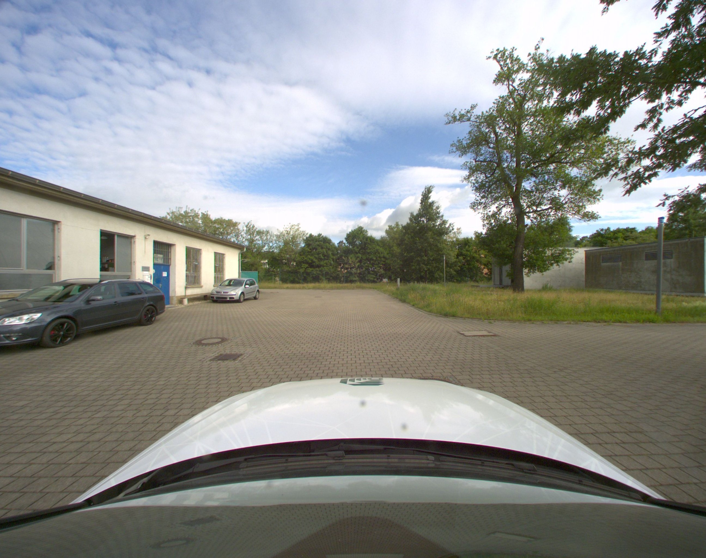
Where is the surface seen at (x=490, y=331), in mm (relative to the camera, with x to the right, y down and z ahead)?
(3530, 1428, 7041)

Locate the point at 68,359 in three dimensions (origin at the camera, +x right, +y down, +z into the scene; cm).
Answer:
(-557, 156, 508)

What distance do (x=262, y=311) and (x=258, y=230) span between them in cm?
4395

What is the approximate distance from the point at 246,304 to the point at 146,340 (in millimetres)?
7894

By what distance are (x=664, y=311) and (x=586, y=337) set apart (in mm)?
5461

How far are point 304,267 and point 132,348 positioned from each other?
42.9 m

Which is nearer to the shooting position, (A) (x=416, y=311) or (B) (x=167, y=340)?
(B) (x=167, y=340)

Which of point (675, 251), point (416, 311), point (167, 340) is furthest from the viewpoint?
point (675, 251)

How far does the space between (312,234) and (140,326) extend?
44106 mm

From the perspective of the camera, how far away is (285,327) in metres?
8.28

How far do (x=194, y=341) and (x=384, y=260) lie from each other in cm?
4827

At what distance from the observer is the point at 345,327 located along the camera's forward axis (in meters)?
8.18

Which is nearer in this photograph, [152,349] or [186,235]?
[152,349]

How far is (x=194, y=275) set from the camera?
16.1 metres

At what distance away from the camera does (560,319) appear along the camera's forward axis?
8560 millimetres

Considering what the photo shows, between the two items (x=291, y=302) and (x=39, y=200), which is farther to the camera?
(x=291, y=302)

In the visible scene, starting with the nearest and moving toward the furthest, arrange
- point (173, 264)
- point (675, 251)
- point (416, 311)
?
1. point (416, 311)
2. point (173, 264)
3. point (675, 251)

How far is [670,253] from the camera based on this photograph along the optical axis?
19.1 metres

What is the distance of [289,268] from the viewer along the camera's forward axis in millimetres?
48737

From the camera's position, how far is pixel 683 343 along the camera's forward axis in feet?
18.2

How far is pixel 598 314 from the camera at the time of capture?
9.04 meters

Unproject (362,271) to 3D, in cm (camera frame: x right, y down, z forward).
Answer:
(93, -107, 4904)

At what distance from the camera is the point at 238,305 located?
1318 centimetres
